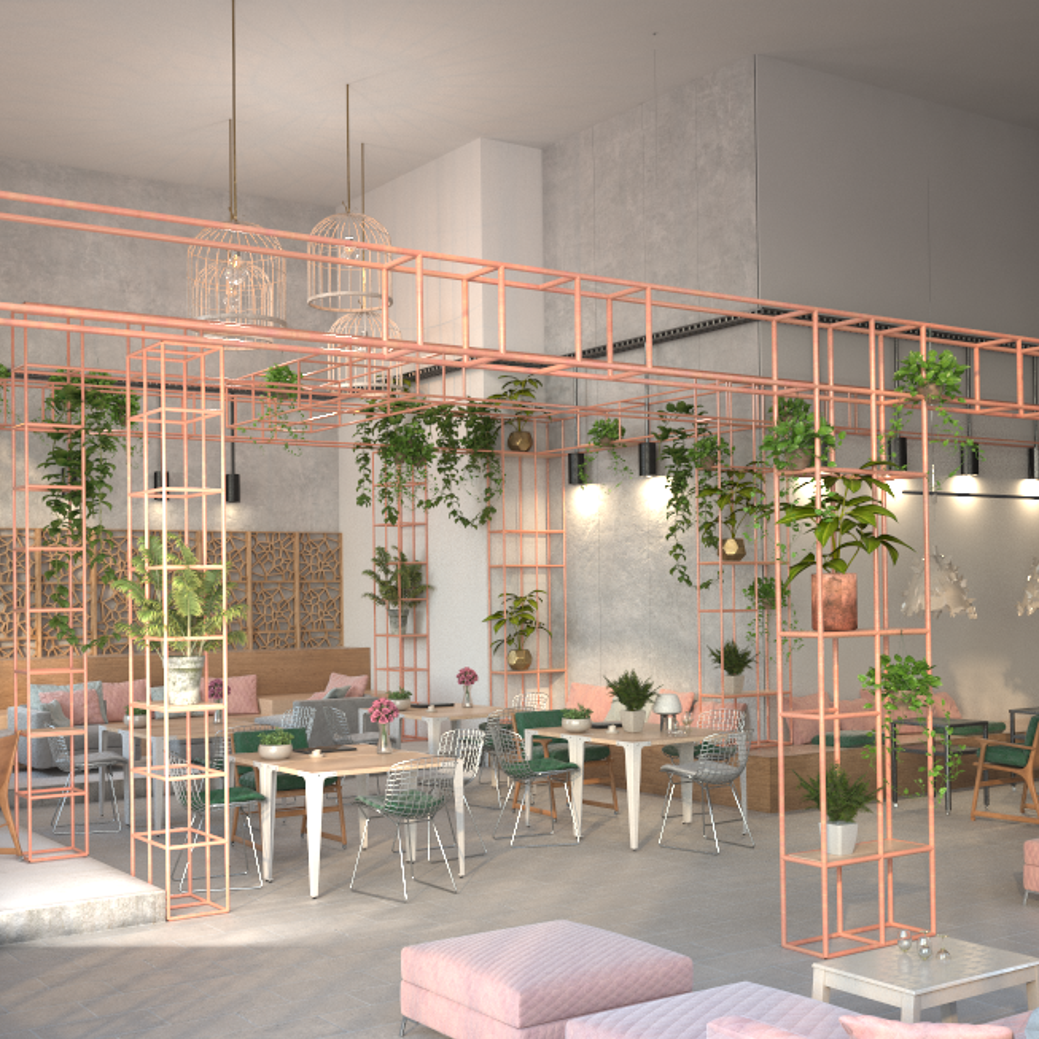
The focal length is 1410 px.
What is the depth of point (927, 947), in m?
5.89
